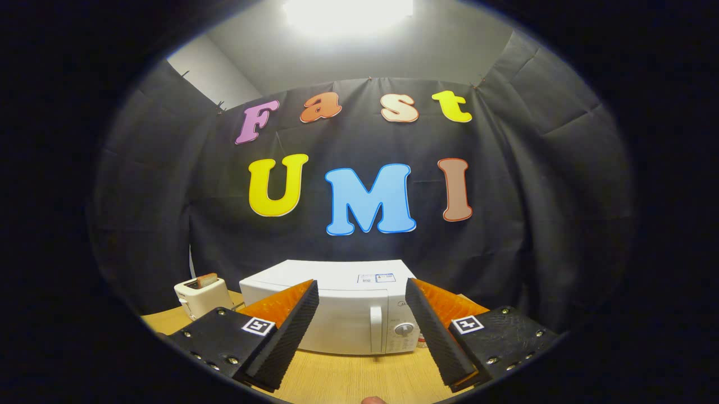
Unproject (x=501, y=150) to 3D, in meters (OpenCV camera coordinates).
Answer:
(0.638, -0.314, 0.640)

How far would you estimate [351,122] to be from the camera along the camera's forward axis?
30.47 inches

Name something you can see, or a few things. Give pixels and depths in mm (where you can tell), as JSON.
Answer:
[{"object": "microwave", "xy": [348, 314], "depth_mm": 279}, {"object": "bench", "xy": [348, 379]}, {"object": "toaster", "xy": [202, 294]}]

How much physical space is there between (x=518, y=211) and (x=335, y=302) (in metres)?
0.775

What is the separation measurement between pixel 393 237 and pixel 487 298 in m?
0.551

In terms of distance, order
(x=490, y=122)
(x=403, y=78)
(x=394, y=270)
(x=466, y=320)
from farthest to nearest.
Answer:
(x=403, y=78)
(x=490, y=122)
(x=394, y=270)
(x=466, y=320)

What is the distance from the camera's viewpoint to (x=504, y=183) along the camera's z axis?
2.026 ft

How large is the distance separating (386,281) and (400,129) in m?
0.713

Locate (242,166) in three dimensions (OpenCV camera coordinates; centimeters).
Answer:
(-63.4, -25.5, 77.8)

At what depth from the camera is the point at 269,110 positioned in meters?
0.854

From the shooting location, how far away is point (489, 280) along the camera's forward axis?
0.589 m

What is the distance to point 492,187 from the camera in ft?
2.108

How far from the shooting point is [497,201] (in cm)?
62.7

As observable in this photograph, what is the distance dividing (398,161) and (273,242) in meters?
0.654

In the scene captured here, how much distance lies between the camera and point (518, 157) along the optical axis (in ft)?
1.841

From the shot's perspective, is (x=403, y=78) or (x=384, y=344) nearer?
(x=384, y=344)

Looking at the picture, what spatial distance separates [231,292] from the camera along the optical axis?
62.8cm

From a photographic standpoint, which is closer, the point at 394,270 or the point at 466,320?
the point at 466,320
